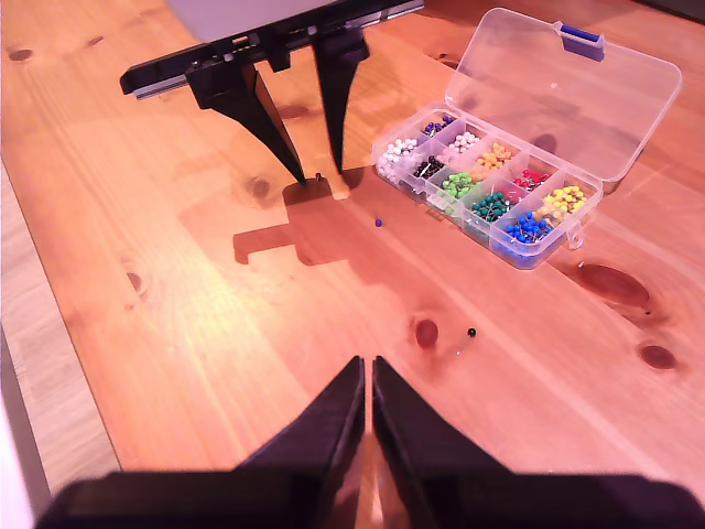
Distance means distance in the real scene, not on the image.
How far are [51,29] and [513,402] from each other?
0.64m

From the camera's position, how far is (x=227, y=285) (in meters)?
0.29

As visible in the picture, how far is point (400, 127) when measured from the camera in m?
0.33

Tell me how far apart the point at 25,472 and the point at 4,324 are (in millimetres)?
103

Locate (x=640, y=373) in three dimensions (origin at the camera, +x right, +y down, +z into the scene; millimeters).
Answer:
(122, 46, 217)

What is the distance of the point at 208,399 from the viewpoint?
244 mm

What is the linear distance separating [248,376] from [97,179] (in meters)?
0.22

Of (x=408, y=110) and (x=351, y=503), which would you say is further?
(x=408, y=110)

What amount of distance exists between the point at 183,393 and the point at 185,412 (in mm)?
11

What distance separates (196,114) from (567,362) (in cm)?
33.3

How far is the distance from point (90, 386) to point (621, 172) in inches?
12.36

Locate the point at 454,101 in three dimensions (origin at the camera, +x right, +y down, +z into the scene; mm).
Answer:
(68, -118, 358)

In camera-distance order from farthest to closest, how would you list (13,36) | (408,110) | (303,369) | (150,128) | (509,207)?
(13,36) → (150,128) → (408,110) → (509,207) → (303,369)

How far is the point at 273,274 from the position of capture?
0.29 meters

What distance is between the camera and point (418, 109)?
360 millimetres

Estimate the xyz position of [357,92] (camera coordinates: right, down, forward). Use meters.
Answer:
(-0.002, -0.136, 0.386)

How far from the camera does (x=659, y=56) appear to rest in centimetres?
35.3

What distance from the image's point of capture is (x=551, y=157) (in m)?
0.29

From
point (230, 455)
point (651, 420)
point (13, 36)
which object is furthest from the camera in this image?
point (13, 36)

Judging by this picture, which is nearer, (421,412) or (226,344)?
(421,412)

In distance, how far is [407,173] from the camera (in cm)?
30.2

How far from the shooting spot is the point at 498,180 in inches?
11.16

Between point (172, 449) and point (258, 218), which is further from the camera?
point (258, 218)
